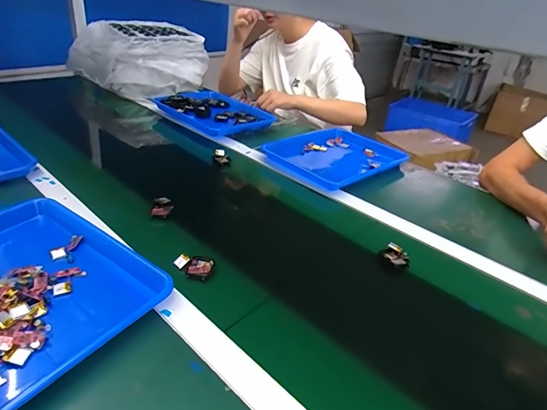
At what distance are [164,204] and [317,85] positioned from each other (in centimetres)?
70.2

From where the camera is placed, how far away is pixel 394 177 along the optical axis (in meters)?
0.898

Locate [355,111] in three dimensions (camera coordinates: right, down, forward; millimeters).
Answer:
(241, -275, 1114)

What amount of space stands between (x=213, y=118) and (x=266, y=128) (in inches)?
6.06

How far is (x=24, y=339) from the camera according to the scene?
40.6cm

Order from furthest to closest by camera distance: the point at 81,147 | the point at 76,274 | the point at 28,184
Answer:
the point at 81,147 → the point at 28,184 → the point at 76,274

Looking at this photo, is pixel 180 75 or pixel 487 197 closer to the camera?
pixel 487 197

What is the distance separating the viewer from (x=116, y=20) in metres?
1.215

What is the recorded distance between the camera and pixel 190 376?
406 mm

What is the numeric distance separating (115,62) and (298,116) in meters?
0.596

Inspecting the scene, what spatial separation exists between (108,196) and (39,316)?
1.219 metres

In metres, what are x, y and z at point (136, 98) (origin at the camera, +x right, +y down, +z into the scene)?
(-0.436, -0.338, 1.172)

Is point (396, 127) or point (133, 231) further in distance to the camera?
point (396, 127)

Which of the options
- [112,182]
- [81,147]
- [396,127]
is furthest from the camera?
[396,127]

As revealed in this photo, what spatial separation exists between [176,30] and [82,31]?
31.6 centimetres

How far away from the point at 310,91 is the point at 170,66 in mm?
466

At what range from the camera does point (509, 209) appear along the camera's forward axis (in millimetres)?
816

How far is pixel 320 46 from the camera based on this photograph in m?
1.116

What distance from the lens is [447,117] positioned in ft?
8.403

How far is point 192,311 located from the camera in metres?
0.499

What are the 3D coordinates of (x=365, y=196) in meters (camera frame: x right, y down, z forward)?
(0.196, -0.019, 0.810)

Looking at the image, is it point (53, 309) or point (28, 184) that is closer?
point (53, 309)

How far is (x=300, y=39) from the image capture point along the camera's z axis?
1198 mm
